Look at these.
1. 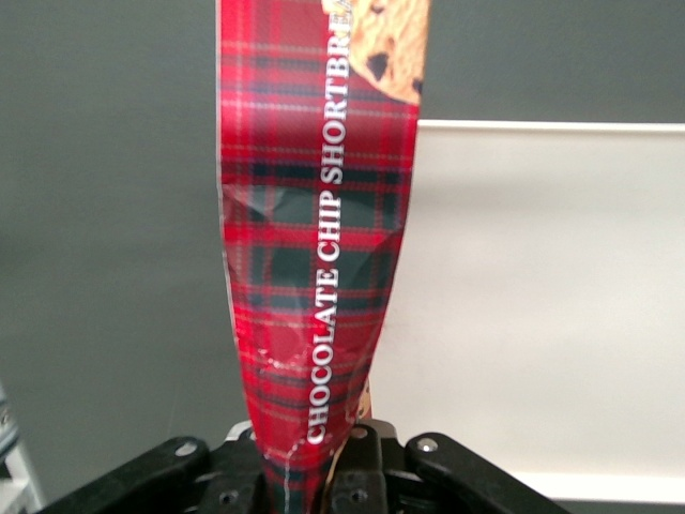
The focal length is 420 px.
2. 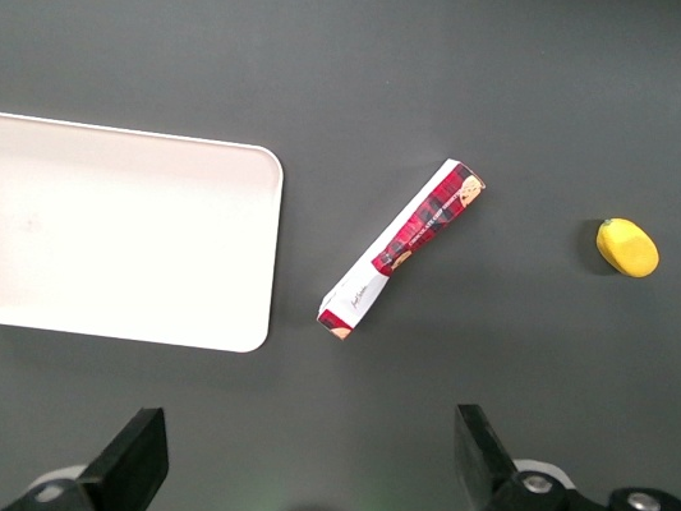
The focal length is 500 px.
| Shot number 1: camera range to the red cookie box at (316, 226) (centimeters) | 7.2 |
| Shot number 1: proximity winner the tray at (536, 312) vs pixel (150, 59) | pixel (150, 59) |
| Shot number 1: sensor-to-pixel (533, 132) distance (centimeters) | 24.2 |
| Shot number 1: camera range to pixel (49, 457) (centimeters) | 35.1 |
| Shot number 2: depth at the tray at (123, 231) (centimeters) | 59.2 |
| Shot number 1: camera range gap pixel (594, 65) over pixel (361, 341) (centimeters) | 15.1 |
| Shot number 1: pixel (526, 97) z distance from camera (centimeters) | 23.7 |
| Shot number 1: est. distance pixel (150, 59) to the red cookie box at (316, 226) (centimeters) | 22.7 |
